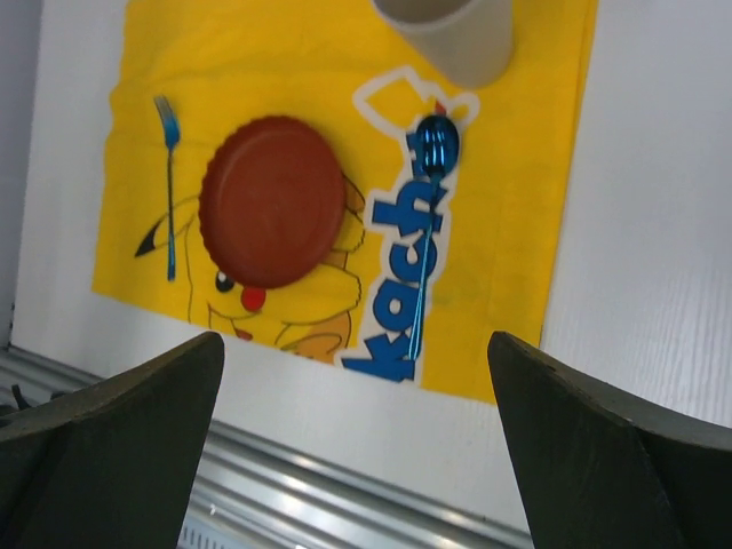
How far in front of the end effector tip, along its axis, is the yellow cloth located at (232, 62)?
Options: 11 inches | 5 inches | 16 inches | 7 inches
16 inches
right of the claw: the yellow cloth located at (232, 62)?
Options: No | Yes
No
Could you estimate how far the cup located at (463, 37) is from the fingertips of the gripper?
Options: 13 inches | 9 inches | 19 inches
9 inches
